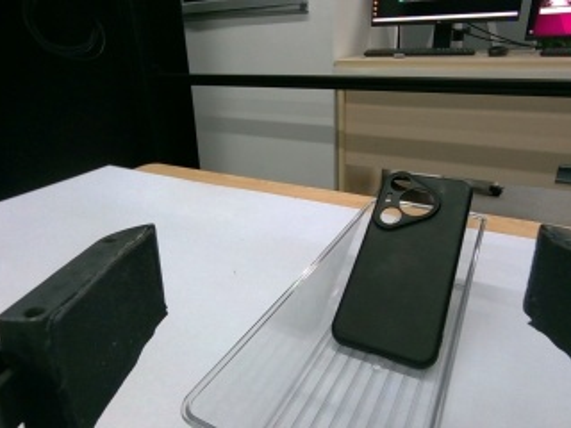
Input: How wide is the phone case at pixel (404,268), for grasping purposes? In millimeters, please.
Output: 75 mm wide.
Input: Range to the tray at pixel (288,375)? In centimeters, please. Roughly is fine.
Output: 25 cm from the camera.
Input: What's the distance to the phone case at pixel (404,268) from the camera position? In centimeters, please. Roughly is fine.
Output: Somewhere near 30 cm.
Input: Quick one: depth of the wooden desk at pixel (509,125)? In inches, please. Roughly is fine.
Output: Around 52 in.
